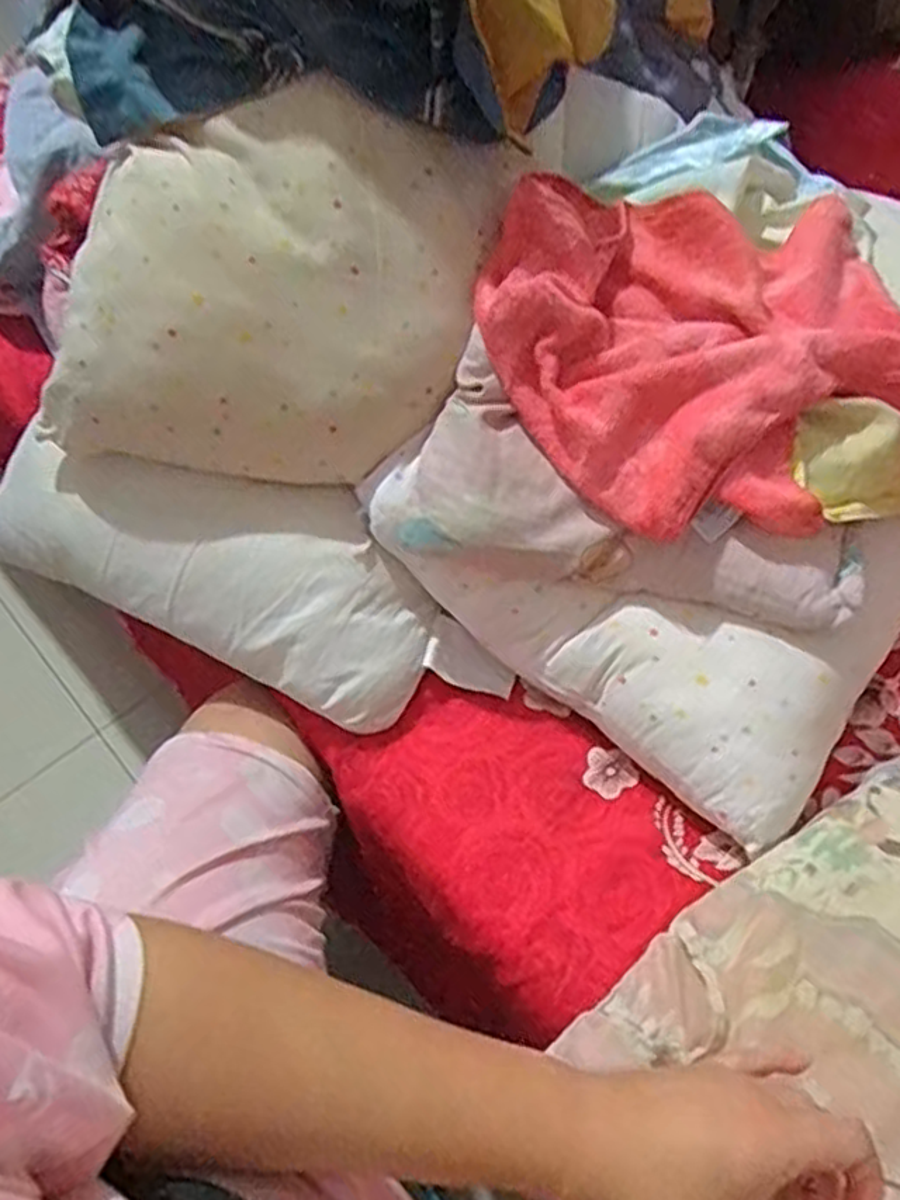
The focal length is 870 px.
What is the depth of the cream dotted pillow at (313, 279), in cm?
64.1
